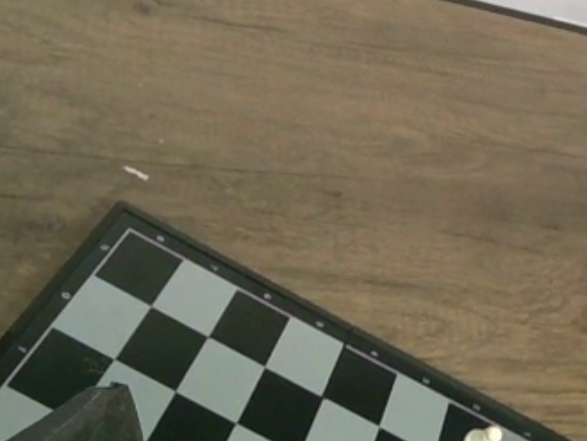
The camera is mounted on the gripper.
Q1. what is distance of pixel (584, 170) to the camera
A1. 0.540 meters

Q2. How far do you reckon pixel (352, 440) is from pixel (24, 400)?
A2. 0.148 meters

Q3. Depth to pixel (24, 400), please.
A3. 0.319 meters

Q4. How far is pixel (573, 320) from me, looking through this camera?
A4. 0.451 meters

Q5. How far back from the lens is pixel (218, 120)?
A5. 0.459 meters

